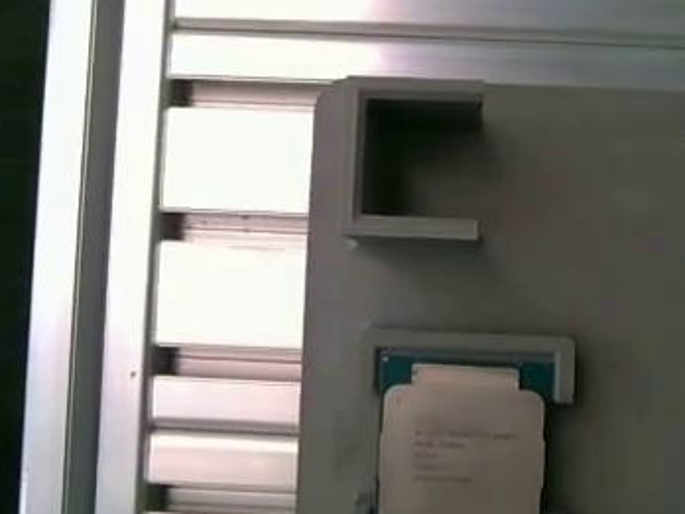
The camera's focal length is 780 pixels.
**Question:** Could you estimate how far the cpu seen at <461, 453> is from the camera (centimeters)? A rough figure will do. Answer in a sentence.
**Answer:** The cpu seen at <461, 453> sits about 20 cm away.

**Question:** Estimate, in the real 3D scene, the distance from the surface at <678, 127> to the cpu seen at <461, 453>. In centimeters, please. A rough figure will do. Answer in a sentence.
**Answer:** It's about 11 cm.

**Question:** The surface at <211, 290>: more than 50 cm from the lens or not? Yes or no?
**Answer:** no

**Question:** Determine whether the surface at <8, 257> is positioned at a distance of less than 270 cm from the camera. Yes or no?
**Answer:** yes

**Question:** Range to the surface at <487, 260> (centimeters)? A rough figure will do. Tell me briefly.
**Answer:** Depth: 22 cm.

